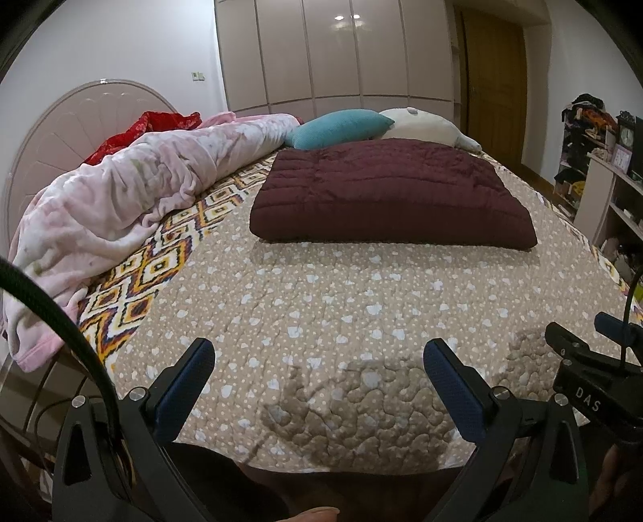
- How far are the surface at [379, 192] and the surface at [224, 214] from each other (cm)? Reply in plain English.
- About 38.6 centimetres.
- Does the camera see the surface at [224, 214] at a greater distance than the surface at [352, 189]? Return a boolean.
- True
- What is the distance between the camera and the surface at [202, 308] (cm)? Reply in plain English.
- Around 31.2 centimetres.
- Camera-wise, the surface at [379, 192] or the surface at [341, 372], which is closer? Reply in plain English.
- Pretty sure it's the surface at [341, 372].
